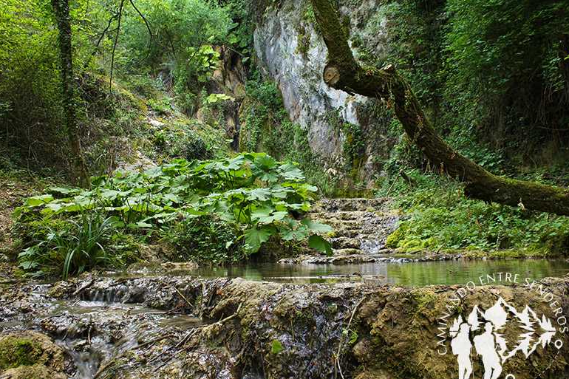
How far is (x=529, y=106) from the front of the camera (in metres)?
6.61

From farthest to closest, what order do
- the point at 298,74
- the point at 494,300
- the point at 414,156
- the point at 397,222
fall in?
the point at 298,74
the point at 414,156
the point at 397,222
the point at 494,300

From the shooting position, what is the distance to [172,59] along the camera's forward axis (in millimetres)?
16550

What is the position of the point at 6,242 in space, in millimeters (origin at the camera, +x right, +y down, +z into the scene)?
(-3869, 740, 4566)

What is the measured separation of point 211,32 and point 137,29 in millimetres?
3532

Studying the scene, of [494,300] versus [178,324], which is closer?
[494,300]

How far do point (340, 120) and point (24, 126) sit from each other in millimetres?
10364

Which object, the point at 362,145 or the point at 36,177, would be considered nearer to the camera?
the point at 36,177

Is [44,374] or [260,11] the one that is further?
[260,11]

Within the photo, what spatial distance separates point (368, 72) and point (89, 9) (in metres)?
10.9

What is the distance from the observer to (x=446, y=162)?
10.6ft

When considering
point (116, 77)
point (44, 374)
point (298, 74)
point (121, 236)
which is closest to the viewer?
point (44, 374)

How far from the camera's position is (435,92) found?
32.8 ft

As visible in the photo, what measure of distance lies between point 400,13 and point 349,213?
7119mm

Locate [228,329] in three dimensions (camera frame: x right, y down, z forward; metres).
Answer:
(-0.31, 0.77, 1.84)

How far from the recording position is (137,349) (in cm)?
180

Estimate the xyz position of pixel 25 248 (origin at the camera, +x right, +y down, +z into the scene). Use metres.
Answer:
(-3.11, 0.71, 3.95)

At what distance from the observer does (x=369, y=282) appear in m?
2.16

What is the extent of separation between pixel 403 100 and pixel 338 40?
795 millimetres

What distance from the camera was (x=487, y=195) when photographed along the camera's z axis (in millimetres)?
3369

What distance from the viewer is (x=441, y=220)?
254 inches

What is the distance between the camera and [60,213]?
4564mm

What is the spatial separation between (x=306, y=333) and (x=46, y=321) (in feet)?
5.90
